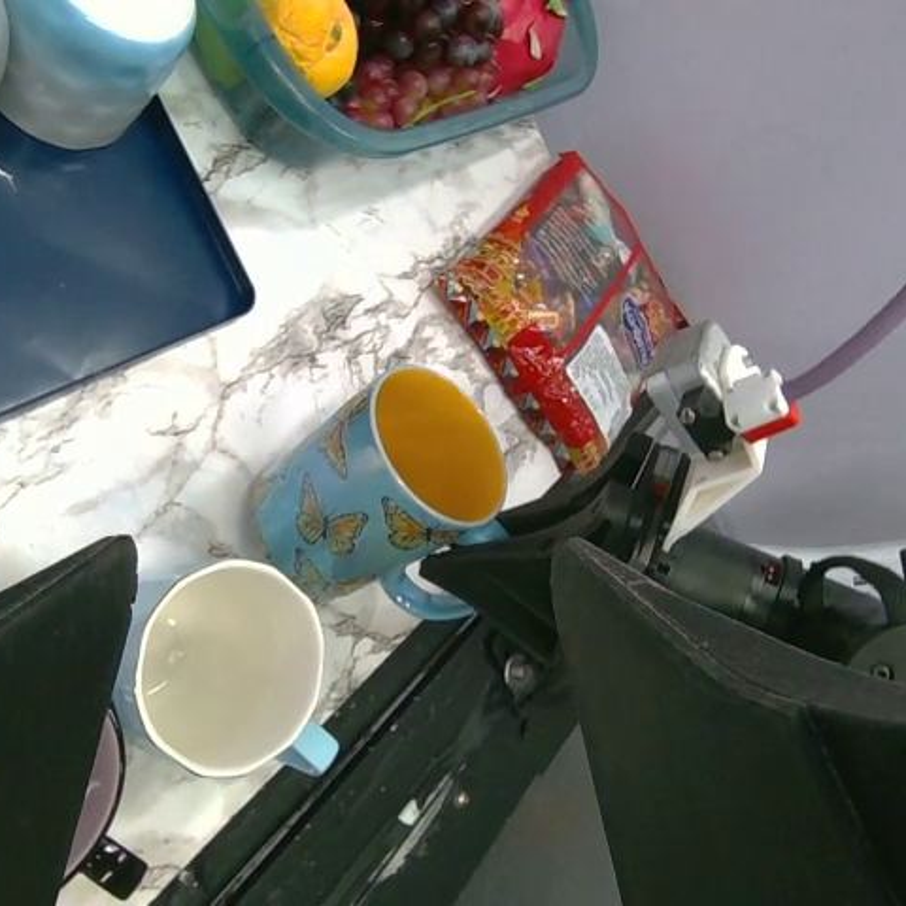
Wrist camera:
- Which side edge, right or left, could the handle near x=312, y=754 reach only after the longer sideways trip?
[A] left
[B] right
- [B] right
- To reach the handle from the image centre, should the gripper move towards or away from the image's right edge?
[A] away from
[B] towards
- [A] away from
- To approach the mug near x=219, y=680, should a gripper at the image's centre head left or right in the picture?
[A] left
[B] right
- [A] left
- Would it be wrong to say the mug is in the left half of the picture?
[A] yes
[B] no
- [B] no
